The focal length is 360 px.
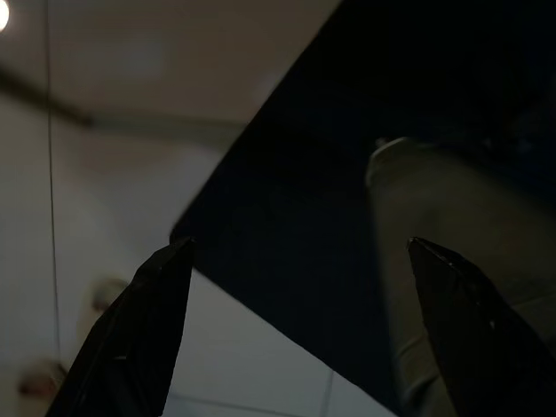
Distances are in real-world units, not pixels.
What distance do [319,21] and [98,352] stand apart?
59.8cm

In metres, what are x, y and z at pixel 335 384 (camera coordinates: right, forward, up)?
(0.111, 0.683, -0.342)

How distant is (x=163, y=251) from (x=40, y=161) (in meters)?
0.625

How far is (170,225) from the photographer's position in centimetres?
61.5

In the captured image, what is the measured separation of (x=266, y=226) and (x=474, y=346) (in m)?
0.545

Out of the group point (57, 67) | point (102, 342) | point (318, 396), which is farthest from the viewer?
point (318, 396)

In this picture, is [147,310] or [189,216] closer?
[147,310]

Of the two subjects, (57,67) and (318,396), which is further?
(318,396)

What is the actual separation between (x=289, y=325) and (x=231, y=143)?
0.347 m

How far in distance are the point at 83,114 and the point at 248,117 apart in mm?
272

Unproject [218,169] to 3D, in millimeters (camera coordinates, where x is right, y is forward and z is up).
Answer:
(-100, 602, 66)

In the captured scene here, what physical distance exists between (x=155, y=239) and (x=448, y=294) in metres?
0.591

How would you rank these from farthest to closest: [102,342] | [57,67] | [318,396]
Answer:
[318,396] > [57,67] > [102,342]

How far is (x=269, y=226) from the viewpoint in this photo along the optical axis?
618 millimetres

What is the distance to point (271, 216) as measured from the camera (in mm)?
615

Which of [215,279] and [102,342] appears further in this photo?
[215,279]

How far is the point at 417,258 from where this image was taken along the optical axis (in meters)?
0.105

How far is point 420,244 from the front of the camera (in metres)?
0.105

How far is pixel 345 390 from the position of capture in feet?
2.251

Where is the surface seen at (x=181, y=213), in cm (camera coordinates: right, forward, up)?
(-16.7, 61.2, -0.8)

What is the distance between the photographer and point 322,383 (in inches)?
26.87

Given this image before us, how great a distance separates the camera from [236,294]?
25.17 inches

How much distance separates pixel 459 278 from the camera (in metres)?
0.083
